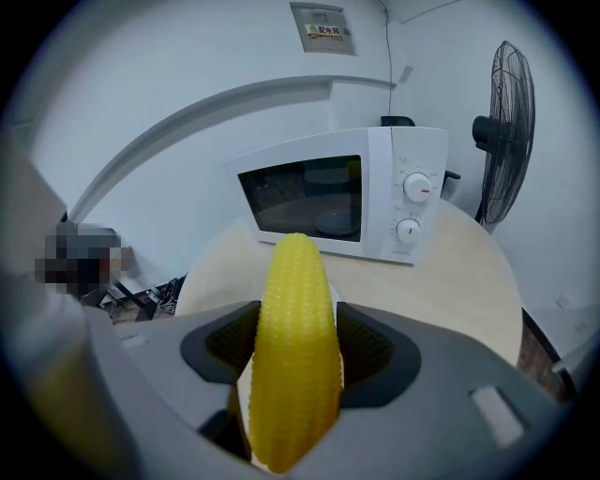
The distance from the spot at (304, 305) to the yellow corn cob at (295, 347) is 23 mm.
From the viewpoint, the spot at (217, 203) is farther than the spot at (329, 267) by approximately 809 mm.
The distance from the camera to the yellow corn cob at (295, 347) is 60 mm.
The range from the camera to the spot at (426, 188) is 153 mm.
The camera depth at the spot at (304, 305) is 75 mm.
Measured from the camera, the spot at (242, 205) is 368 mm away.
Comparing how far the spot at (393, 247) and the spot at (266, 332) are from the camera, the nearer is the spot at (266, 332).
